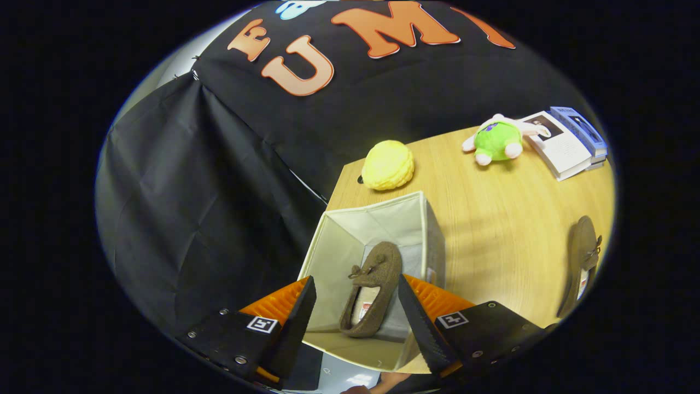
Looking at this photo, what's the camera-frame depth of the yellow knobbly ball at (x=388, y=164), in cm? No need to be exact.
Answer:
It's 45 centimetres away.
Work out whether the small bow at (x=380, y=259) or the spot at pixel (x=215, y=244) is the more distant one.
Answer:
The farther one is the spot at pixel (x=215, y=244).
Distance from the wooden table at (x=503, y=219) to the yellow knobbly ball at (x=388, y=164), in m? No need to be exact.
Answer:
Roughly 0.32 metres.
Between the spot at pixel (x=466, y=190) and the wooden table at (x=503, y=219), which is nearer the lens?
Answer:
It looks like the wooden table at (x=503, y=219) is nearer.
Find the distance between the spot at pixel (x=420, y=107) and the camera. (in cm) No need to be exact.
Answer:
Maybe 54 centimetres.
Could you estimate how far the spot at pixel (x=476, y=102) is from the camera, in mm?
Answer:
I'd say 428 millimetres.
